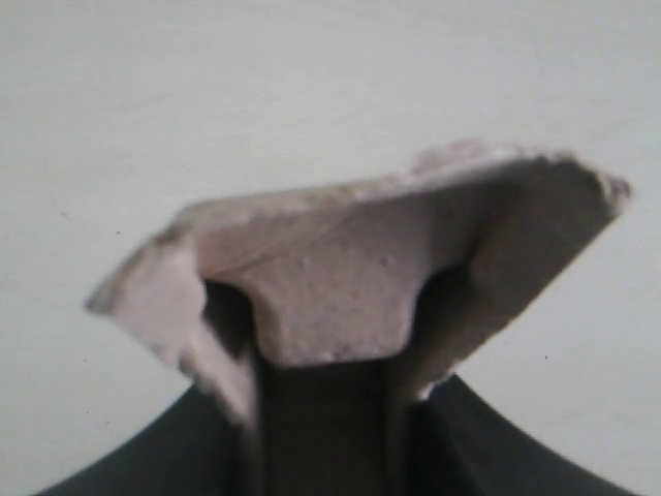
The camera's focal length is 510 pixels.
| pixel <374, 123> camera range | 26.9 centimetres |
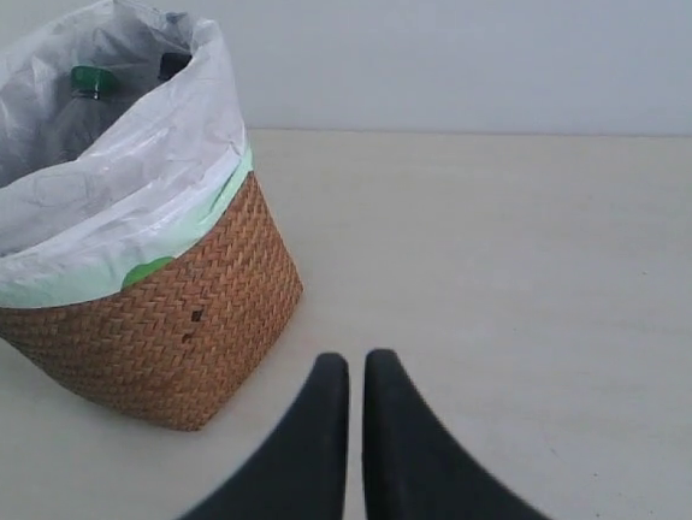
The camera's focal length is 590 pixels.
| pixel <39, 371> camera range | 55.5 centimetres |
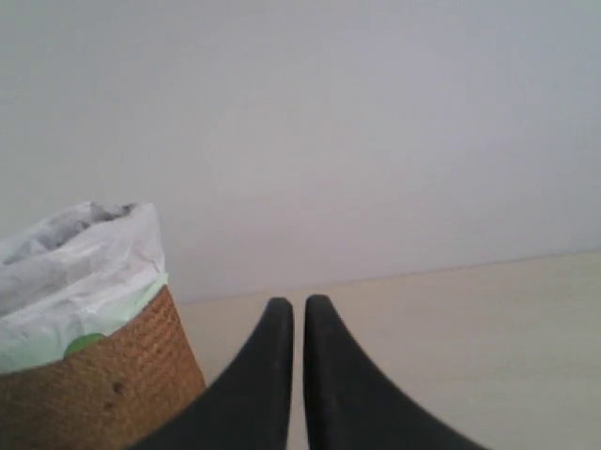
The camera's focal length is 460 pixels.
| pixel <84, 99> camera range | 71.3 centimetres |
